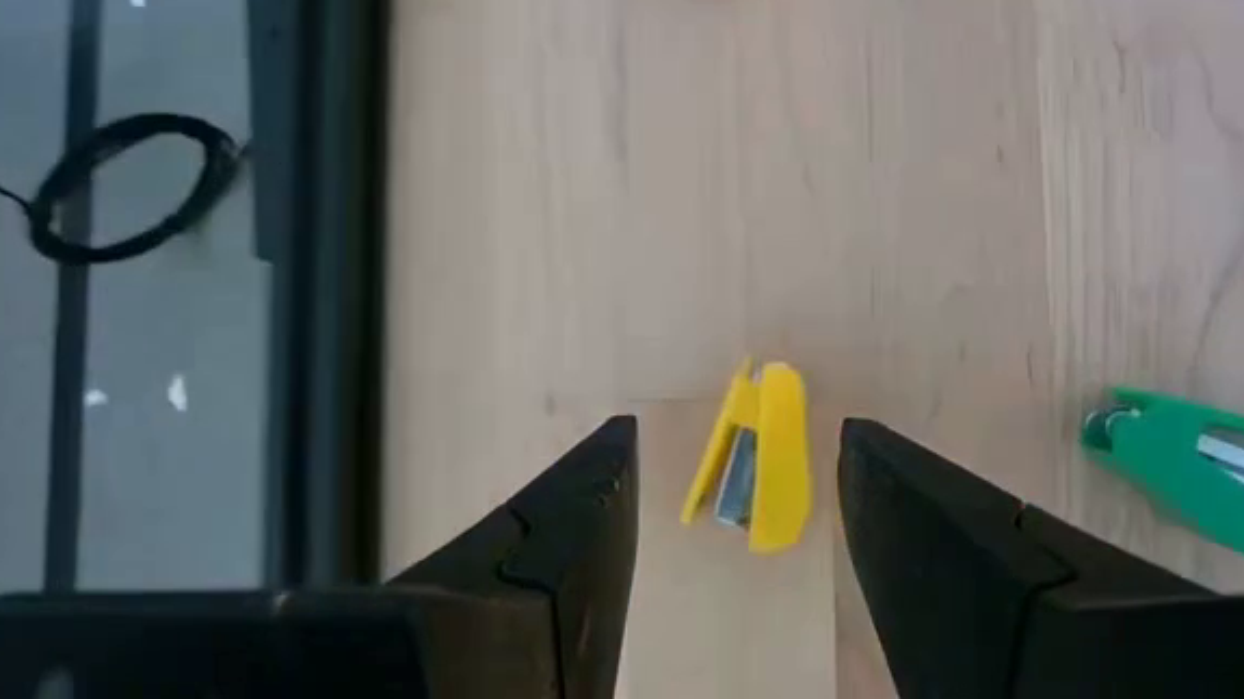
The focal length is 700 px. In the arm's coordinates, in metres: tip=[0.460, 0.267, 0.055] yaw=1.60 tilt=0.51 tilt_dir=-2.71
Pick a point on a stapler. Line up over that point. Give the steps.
Stapler: pixel (756, 446)
Going straight down, the gripper lands at: (752, 431)
Gap right in the picture ≈ 0.001 m
Gap up in the picture ≈ -0.003 m
Picture right, in the arm's axes = (cos(yaw), sin(yaw)) = (cos(1.60), sin(1.60)) = (-0.029, 1.000)
Picture up, in the arm's axes = (-sin(yaw), cos(yaw)) = (-1.000, -0.029)
Move = gap right × picture right + gap up × picture up = 0.001 × (-0.029, 1.000) + (-0.003) × (-1.000, -0.029) = (0.003, 0.001) m
Goal = tip + move = (0.460, 0.267) + (0.003, 0.001) = (0.463, 0.268) m
Distance to move = √(0.003² + 0.001²) = 0.003 m
Lined up already (within 0.02 m)? 0.003 < 0.02, so yes
